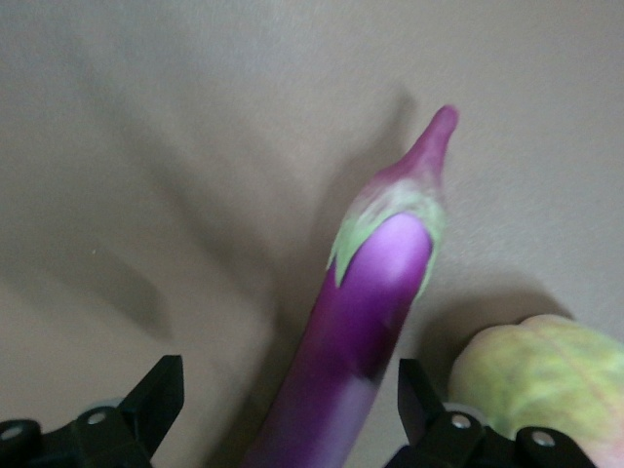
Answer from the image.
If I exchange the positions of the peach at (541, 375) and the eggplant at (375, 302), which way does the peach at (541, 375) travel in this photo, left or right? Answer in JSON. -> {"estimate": "left"}
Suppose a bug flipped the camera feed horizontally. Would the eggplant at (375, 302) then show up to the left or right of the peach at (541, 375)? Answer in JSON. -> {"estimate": "right"}
